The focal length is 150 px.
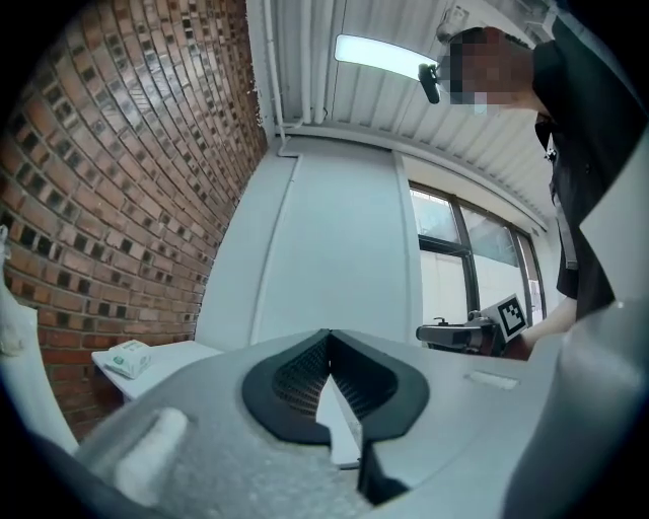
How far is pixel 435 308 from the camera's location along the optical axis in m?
1.18

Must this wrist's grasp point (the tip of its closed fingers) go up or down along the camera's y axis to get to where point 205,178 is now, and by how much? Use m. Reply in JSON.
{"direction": "up", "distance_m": 0.477}

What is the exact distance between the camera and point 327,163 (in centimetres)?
128.8

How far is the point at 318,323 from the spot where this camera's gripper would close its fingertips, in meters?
0.79

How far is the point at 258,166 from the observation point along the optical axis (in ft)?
4.01

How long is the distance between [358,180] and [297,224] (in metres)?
0.67

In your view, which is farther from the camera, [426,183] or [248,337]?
[426,183]

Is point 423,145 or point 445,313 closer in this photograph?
point 445,313

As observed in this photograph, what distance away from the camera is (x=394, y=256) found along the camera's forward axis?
0.99 metres

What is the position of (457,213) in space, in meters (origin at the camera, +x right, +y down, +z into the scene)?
(1.672, -0.529, 1.571)

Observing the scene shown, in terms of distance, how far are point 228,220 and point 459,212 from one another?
8.190 feet

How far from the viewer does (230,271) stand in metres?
0.87

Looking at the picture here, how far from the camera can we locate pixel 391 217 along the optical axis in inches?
43.75

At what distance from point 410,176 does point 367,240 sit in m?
1.30

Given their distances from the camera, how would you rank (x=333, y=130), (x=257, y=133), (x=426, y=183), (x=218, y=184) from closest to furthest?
(x=218, y=184) → (x=257, y=133) → (x=333, y=130) → (x=426, y=183)

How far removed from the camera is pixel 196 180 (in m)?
0.60

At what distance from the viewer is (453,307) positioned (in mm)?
1194

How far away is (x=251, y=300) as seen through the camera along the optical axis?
2.691 feet

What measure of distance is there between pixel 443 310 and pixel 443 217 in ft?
3.73

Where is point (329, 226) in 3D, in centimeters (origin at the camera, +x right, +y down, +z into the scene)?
(1.3, -19.4, 104.1)

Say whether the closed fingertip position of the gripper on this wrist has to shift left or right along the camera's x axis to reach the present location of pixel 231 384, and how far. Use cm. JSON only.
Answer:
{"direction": "left", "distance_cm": 4.4}

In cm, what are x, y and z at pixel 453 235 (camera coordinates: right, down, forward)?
(152.6, -22.9, 152.8)

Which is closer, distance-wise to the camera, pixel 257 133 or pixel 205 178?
pixel 205 178

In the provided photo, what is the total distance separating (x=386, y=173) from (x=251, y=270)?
4.631 ft

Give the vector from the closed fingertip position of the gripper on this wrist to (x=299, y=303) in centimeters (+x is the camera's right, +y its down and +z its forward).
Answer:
(-16.7, 23.0, 73.8)

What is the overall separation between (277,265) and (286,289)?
0.16m

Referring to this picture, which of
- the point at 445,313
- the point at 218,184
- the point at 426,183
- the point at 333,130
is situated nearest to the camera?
the point at 218,184
